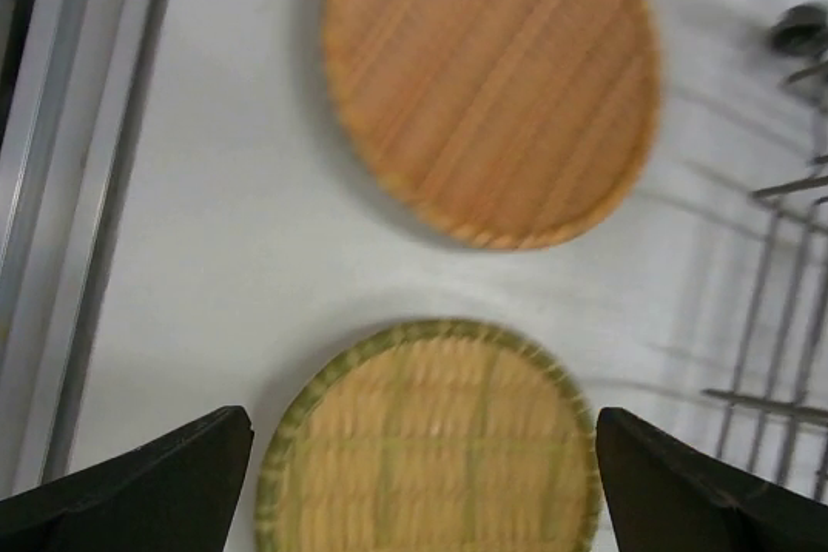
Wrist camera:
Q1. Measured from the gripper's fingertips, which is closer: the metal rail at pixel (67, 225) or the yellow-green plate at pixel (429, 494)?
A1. the yellow-green plate

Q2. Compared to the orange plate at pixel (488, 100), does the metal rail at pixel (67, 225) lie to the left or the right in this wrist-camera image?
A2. left

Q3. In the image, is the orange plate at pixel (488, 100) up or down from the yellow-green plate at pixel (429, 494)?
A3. up

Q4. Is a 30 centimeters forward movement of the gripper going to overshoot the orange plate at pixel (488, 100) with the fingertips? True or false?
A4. true

